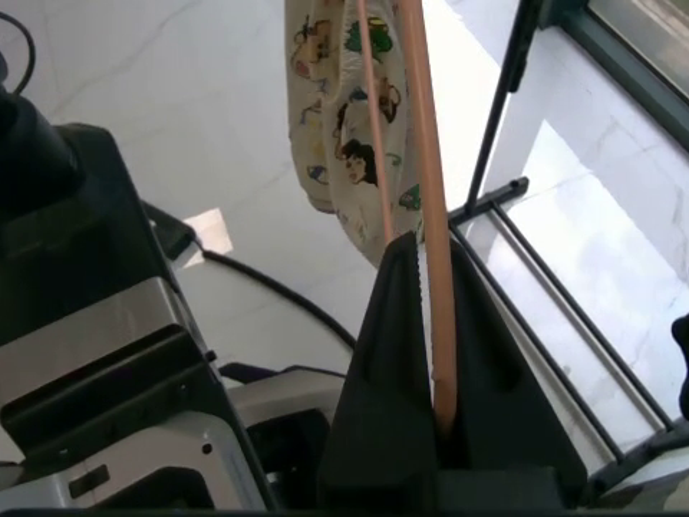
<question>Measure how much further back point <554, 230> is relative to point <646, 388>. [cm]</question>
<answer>18.7 centimeters</answer>
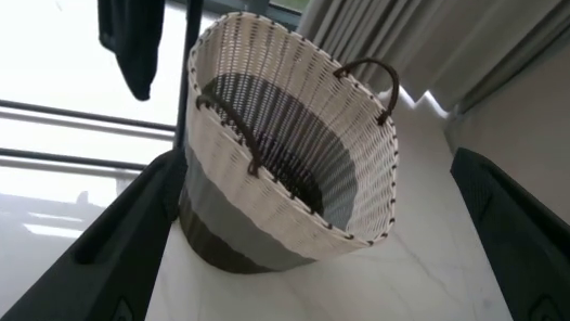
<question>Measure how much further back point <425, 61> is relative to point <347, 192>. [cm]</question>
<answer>58.2 centimeters</answer>
